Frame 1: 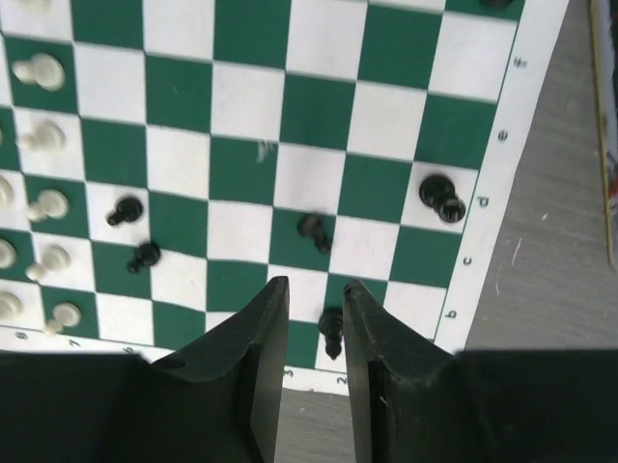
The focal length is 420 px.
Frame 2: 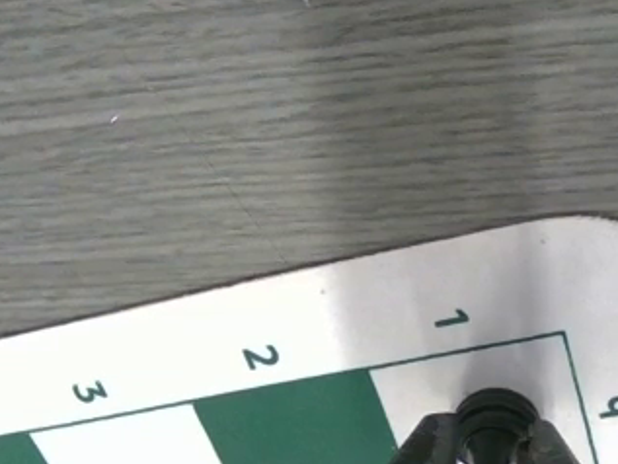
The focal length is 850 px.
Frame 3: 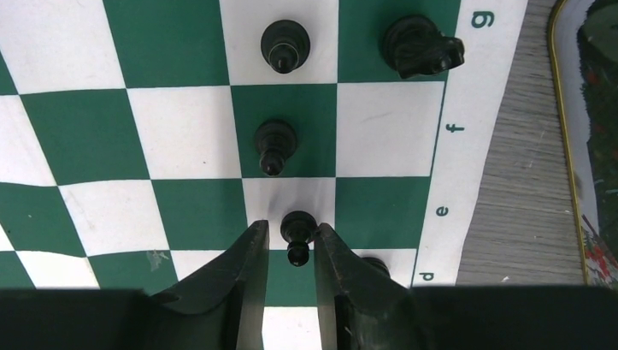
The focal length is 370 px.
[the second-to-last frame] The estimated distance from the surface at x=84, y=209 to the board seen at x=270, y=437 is 5.4 cm.
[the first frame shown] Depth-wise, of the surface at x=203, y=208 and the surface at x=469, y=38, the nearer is the surface at x=469, y=38.
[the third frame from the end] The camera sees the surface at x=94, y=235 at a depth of 25.7 cm.
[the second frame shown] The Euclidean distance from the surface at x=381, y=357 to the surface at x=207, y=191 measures 4.2 cm.
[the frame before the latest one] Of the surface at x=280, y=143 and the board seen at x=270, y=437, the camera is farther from the board seen at x=270, y=437.
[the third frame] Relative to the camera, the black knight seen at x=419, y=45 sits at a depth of 10.5 cm.
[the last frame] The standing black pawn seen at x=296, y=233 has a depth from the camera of 14.9 cm.
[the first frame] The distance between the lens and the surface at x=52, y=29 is 21.6 cm.
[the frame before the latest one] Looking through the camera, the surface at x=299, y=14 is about 13.8 cm away.
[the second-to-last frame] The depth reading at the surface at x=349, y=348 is 15.7 cm.
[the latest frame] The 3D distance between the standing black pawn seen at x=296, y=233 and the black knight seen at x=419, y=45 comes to 8.2 cm.
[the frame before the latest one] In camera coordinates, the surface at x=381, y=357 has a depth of 15.6 cm.
